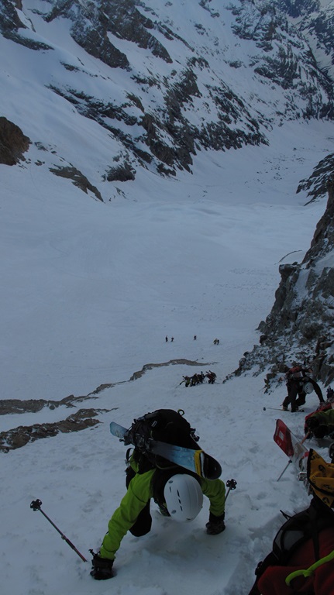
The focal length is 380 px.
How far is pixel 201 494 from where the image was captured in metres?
2.86

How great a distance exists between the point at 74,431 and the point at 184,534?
6741 millimetres

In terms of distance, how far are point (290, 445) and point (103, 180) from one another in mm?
67215

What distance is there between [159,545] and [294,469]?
1.74 metres

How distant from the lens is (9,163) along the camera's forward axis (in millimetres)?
50125

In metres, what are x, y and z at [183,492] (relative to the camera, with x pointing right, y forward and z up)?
(0.12, 2.80, -1.44)

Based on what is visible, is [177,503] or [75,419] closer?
[177,503]

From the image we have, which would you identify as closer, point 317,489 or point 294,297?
point 317,489

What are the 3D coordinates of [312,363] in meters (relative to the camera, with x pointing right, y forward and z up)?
(3.43, 8.92, -1.56)

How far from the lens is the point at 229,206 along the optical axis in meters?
63.1

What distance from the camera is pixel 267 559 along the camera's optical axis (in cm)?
223

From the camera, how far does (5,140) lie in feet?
168

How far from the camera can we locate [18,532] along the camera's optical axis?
169 inches

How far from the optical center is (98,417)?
1109cm

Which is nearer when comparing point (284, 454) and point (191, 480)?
point (191, 480)

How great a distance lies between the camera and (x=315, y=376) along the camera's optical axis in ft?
27.9

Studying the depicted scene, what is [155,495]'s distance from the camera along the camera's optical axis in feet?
9.91

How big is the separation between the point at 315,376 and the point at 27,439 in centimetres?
681

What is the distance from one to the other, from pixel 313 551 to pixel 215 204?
66194 mm

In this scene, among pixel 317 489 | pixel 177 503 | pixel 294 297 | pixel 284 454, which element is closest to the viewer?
pixel 317 489

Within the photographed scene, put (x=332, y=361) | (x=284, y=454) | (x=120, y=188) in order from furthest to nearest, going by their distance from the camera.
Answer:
(x=120, y=188) → (x=332, y=361) → (x=284, y=454)

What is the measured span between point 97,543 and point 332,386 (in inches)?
205

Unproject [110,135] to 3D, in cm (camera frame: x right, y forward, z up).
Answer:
(-1176, 7875, 3376)
